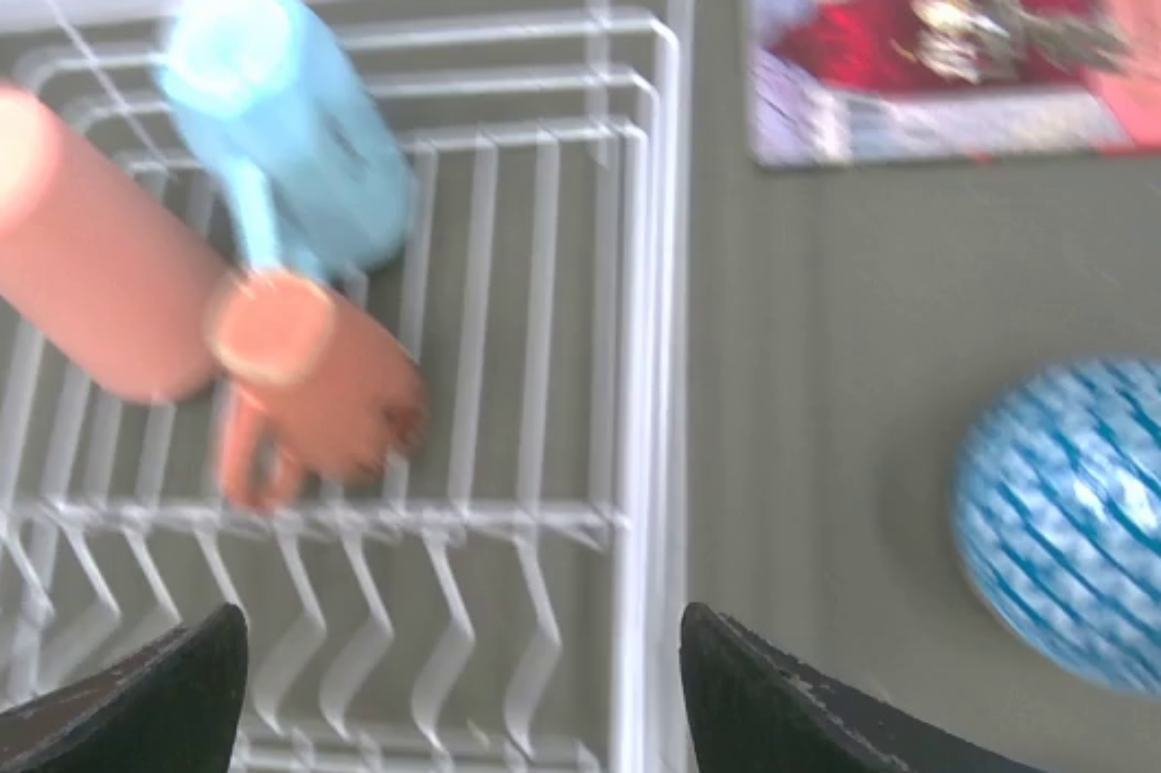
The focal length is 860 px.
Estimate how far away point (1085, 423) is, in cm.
30.9
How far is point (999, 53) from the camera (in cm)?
40.6
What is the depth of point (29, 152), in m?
0.30
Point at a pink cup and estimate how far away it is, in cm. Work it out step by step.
Position in the image: (101, 268)
Endpoints: (12, 303), (126, 176)
Size in the image = √((126 - 12)² + (303 - 176)²) = 171 px
True size ≈ 6.8 cm
Distance = focal length × true size / size in the image = 860 × 6.8 / 171 = 34.2 cm
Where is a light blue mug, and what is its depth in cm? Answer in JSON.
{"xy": [277, 114], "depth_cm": 32.3}
